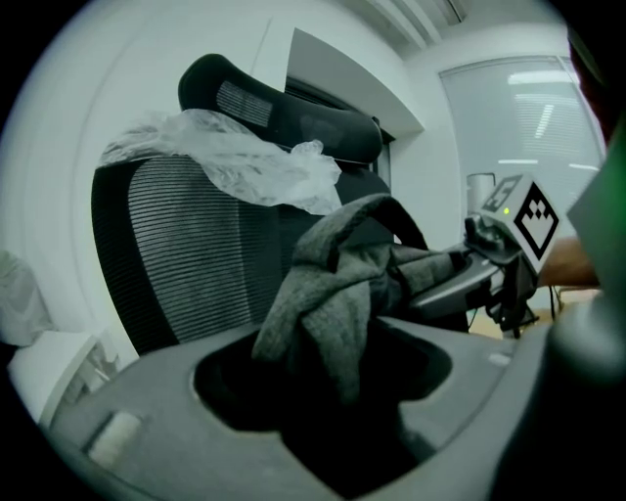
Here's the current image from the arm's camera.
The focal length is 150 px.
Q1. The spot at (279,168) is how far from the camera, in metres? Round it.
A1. Along the camera's viewing axis, the spot at (279,168) is 0.18 m out.

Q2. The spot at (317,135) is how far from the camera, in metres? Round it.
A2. Along the camera's viewing axis, the spot at (317,135) is 0.24 m out.

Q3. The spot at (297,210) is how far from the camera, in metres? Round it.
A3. Along the camera's viewing axis, the spot at (297,210) is 0.20 m out.

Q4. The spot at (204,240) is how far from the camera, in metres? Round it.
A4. Along the camera's viewing axis, the spot at (204,240) is 0.13 m out.

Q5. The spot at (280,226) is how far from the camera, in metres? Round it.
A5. Along the camera's viewing axis, the spot at (280,226) is 0.19 m out.

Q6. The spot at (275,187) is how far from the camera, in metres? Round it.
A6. Along the camera's viewing axis, the spot at (275,187) is 0.18 m out.

